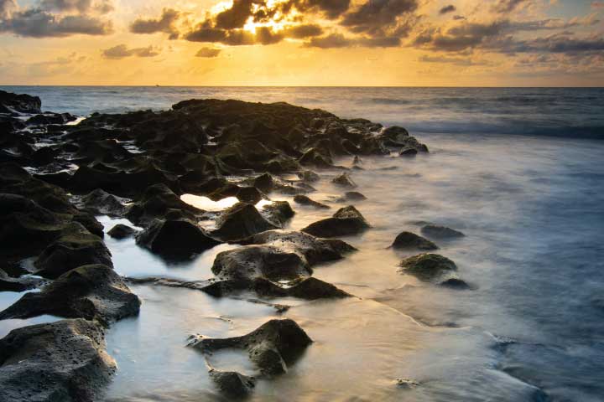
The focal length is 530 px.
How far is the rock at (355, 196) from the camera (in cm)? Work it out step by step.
Endpoints: (344, 197), (366, 197)
Physical span ~ 31.6 cm
Span in the image = 366 - 344 = 22 px
Distance from the camera = focal length * physical span / span in the image = 530 * 31.6 / 22 = 761.3 cm
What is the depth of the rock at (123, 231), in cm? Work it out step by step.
Endpoints: (106, 233), (136, 231)
Physical span ~ 27.7 cm
Span in the image = sqrt((136 - 106)**2 + (233 - 231)**2) = 30 px
Distance from the camera = focal length * physical span / span in the image = 530 * 27.7 / 30 = 489.4 cm
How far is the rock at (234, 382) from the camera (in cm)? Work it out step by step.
Endpoints: (209, 376), (254, 379)
Physical span ~ 21.8 cm
Span in the image = sqrt((254 - 209)**2 + (379 - 376)**2) = 45 px
Distance from the camera = focal length * physical span / span in the image = 530 * 21.8 / 45 = 256.8 cm
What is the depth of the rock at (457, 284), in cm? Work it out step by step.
Endpoints: (439, 283), (471, 287)
Physical span ~ 25.5 cm
Span in the image = sqrt((471 - 439)**2 + (287 - 283)**2) = 32 px
Distance from the camera = focal length * physical span / span in the image = 530 * 25.5 / 32 = 422.3 cm
